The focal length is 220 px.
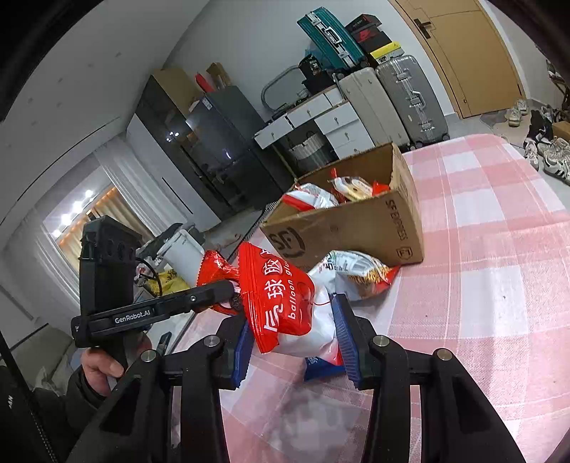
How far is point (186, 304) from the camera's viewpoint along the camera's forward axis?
14.6 cm

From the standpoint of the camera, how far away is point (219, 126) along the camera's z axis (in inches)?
83.80

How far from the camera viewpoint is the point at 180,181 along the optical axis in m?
3.092

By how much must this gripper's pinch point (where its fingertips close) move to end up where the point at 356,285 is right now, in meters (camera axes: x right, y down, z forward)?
(0.063, 0.004, 0.091)

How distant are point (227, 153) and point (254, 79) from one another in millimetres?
994

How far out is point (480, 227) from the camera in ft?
0.687

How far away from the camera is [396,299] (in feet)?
0.749

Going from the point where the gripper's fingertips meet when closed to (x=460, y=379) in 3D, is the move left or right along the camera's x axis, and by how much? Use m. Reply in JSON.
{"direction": "right", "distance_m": 0.057}

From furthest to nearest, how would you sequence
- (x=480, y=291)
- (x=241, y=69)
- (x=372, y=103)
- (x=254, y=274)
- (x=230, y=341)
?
1. (x=241, y=69)
2. (x=372, y=103)
3. (x=480, y=291)
4. (x=254, y=274)
5. (x=230, y=341)

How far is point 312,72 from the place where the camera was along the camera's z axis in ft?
4.965

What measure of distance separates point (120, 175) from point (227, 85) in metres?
2.476

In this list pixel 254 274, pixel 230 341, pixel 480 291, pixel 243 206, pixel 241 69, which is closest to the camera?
pixel 230 341

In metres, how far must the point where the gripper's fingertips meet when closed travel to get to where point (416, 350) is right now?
0.137

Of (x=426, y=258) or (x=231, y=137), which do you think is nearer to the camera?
(x=426, y=258)

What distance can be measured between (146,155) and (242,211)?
2.102 m

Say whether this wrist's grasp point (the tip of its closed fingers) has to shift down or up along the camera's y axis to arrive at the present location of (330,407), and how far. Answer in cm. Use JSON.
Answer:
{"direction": "down", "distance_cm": 12.4}

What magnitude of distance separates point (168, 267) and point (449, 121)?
9.070 feet

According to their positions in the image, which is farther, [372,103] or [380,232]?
[372,103]

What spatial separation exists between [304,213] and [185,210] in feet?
12.548

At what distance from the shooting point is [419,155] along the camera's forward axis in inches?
17.39

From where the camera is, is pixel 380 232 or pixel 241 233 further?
pixel 241 233

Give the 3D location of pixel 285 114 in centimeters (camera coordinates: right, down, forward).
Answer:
(-9.7, -126.6, 182.9)

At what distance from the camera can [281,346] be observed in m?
0.101

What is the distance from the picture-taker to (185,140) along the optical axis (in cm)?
251.1

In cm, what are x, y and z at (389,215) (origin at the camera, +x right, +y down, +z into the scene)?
(10.1, -3.3, 21.6)

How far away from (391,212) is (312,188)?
154mm

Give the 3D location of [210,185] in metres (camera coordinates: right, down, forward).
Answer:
(-1.247, -0.906, 2.978)
